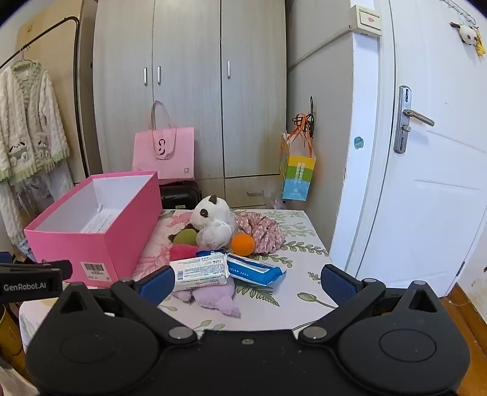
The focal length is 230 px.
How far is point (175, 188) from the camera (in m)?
1.05
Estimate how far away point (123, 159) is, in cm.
107.7
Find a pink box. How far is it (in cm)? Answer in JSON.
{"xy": [100, 226], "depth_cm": 47.7}
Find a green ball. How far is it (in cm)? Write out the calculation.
Location: (186, 237)
Edge pixels: (175, 236), (196, 237)
Apparent size = sqrt((196 - 175)^2 + (237 - 236)^2) = 21 px
Physical size ≈ 3.9 cm
Depth = focal length * physical size / apparent size = 230 * 3.9 / 21 = 42.7 cm
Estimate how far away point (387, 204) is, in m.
0.67
